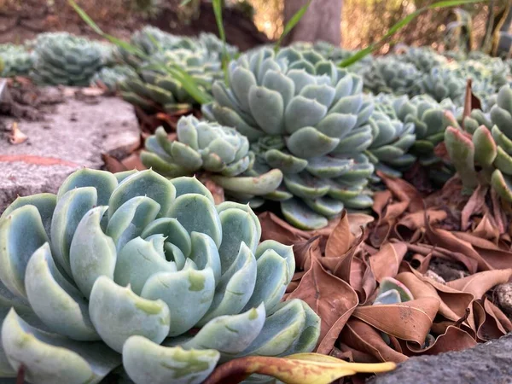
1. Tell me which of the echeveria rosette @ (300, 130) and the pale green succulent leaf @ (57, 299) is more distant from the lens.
The echeveria rosette is deeper.
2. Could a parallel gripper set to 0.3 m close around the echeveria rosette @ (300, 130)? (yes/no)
yes
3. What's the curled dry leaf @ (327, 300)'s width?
Roughly 0.039 m.
